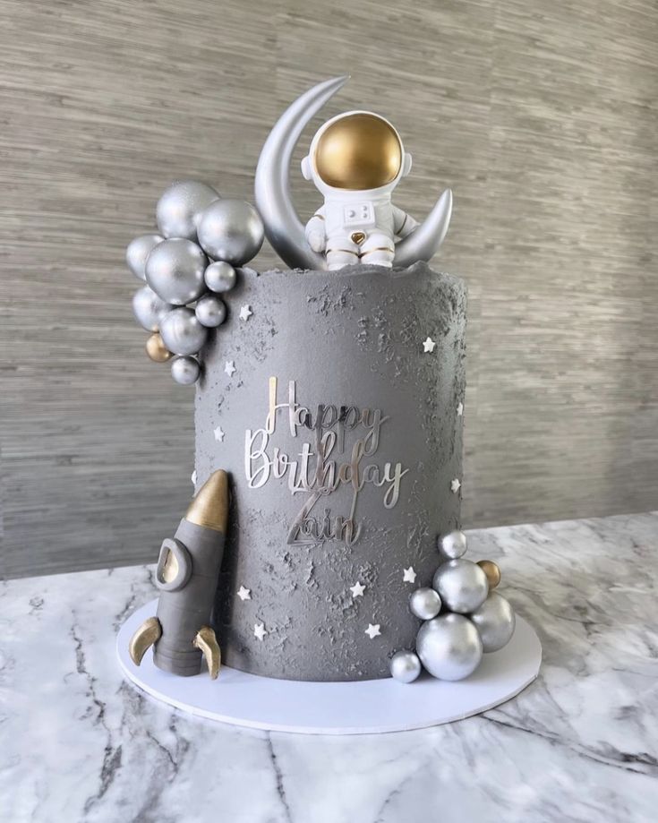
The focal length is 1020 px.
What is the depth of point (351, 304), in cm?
60.4
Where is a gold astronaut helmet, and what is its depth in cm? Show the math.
Position in the image: (356, 153)
Edge pixels: (303, 158), (410, 155)
Size in the image = sqrt((410 - 303)**2 + (158 - 155)**2) = 107 px
Physical size ~ 6.5 cm
Distance from the camera = focal length * physical size / size in the image = 1020 * 6.5 / 107 = 62.0 cm
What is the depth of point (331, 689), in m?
0.60
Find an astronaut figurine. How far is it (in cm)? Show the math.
Position in the image: (357, 190)
Edge pixels: (355, 111), (357, 261)
Size in the image = sqrt((357 - 355)**2 + (261 - 111)**2) = 150 px
Physical size ~ 9.2 cm
Distance from the camera = focal length * physical size / size in the image = 1020 * 9.2 / 150 = 62.6 cm
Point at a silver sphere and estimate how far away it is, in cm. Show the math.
Position in the image: (176, 271)
Edge pixels: (168, 240), (184, 304)
Size in the image = sqrt((184 - 168)**2 + (304 - 240)**2) = 66 px
Physical size ~ 3.9 cm
Distance from the camera = focal length * physical size / size in the image = 1020 * 3.9 / 66 = 60.3 cm
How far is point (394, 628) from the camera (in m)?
0.62
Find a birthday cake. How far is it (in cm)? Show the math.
Position in the image: (315, 423)
Edge pixels: (293, 105), (337, 678)
Size in the image = sqrt((337 - 293)**2 + (678 - 105)**2) = 575 px
Physical size ~ 34.8 cm
Distance from the camera = focal length * physical size / size in the image = 1020 * 34.8 / 575 = 61.7 cm
